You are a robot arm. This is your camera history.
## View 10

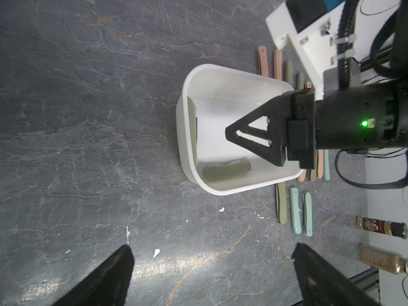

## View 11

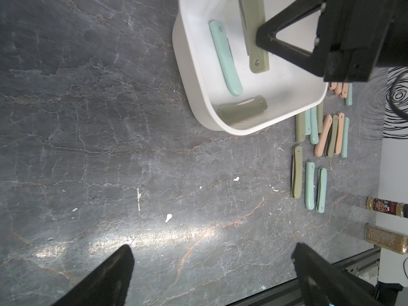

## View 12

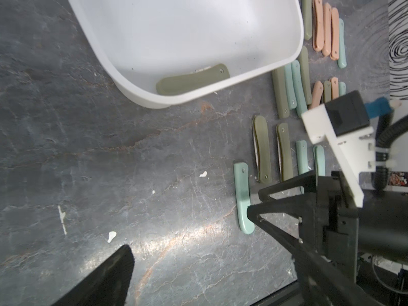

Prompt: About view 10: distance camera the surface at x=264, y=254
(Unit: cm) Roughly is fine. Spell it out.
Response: thirty-three centimetres

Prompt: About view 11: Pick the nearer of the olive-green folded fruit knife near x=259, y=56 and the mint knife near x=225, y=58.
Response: the olive-green folded fruit knife

